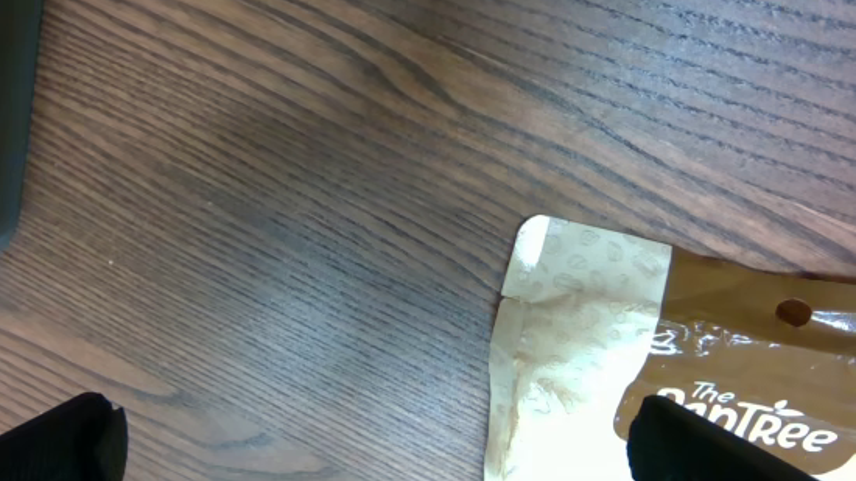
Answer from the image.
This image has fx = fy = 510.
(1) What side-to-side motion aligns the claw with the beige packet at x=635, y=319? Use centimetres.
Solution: Something like 8.1 centimetres right.
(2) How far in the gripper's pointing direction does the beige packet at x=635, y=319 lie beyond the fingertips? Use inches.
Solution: Around 2.0 inches forward.
